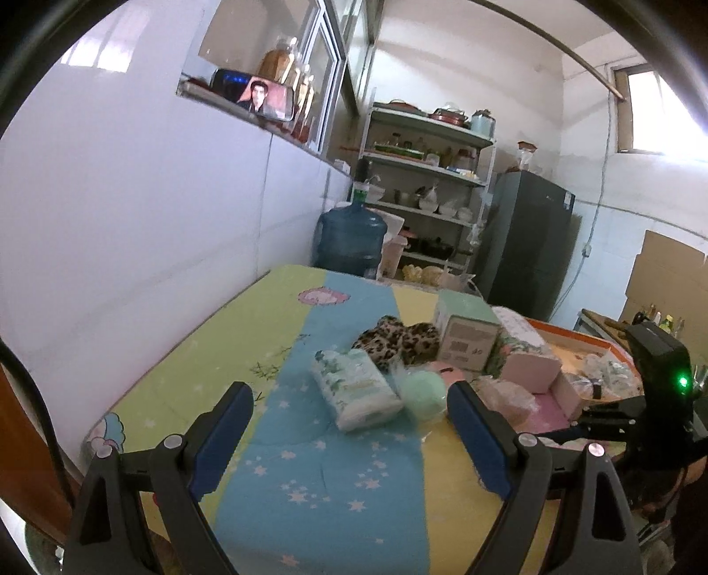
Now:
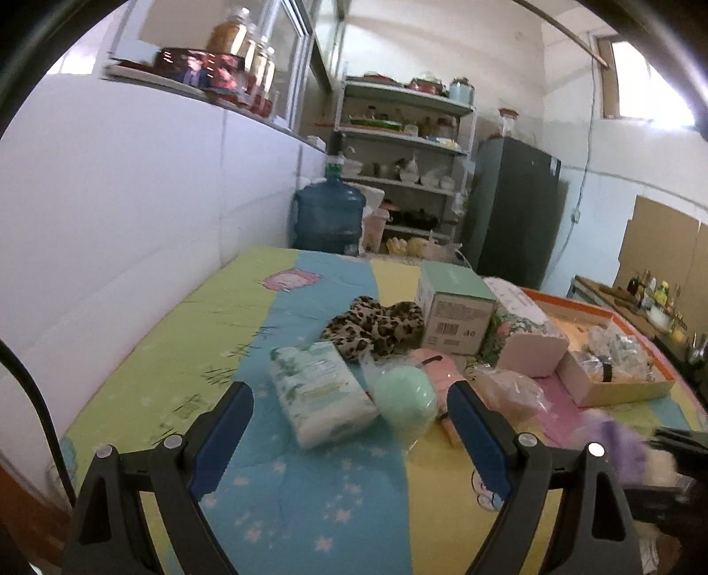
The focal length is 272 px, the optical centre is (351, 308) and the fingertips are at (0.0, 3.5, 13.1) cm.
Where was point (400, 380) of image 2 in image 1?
[421, 380]
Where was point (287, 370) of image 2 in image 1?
[330, 368]
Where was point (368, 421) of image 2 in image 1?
[394, 412]
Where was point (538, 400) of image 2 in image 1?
[531, 404]
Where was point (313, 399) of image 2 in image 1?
[352, 391]
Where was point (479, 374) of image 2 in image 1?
[483, 384]
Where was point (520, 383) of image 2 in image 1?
[516, 390]
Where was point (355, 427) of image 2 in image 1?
[384, 416]
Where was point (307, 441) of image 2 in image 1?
[344, 425]
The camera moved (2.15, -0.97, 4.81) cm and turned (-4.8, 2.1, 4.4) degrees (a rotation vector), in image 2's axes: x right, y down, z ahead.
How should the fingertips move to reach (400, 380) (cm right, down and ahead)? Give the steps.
Match in image 1: (421, 380)
Lens distortion: small
With the camera's turn undone = (421, 380) rotated by (4.8, -2.1, -4.4) degrees = (414, 351)
Shift in y = 351 − 380 = -29 px
Pixels from centre = 351 − 308 = 43 px
Depth = (focal length × move down − pixels from centre × move ahead) / shift = (272 × (-0.97) − 43 × 4.81) / (-29) = (-263.84 − 206.83) / (-29) = -470.67 / (-29) = 16.2 cm
Right of the camera ≈ 3.1 cm
Down from the camera ≈ 4.4 cm
Offset = (right, down, depth) − fingertips = (3.1, 4.4, 16.2) − (0.0, 3.5, 13.1) = (3.1, 0.9, 3.1) cm
Between the fingers? no
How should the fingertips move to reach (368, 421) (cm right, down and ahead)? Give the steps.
Match in image 1: (394, 412)
Lens distortion: small
With the camera's turn undone = (394, 412) rotated by (4.8, -2.1, -4.4) degrees = (390, 383)
Shift in y = 383 − 421 = -38 px
Pixels from centre = 383 − 308 = 75 px
Depth = (focal length × move down − pixels from centre × move ahead) / shift = (272 × (-0.97) − 75 × 4.81) / (-38) = (-263.84 − 360.75) / (-38) = -624.59 / (-38) = 16.4 cm
Right of the camera ≈ 1.1 cm
Down from the camera ≈ 7.2 cm
Offset = (right, down, depth) − fingertips = (1.1, 7.2, 16.4) − (0.0, 3.5, 13.1) = (1.1, 3.7, 3.3) cm
Between the fingers? no
